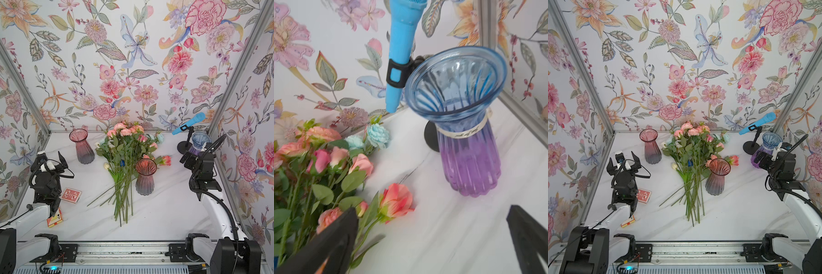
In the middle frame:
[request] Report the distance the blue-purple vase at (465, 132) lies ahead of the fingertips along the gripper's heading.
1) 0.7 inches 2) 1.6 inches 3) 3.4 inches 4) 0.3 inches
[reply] 3
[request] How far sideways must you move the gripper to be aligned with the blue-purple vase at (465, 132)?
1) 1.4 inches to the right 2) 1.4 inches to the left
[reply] 1
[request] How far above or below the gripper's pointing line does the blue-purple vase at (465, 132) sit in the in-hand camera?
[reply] 0.5 inches up
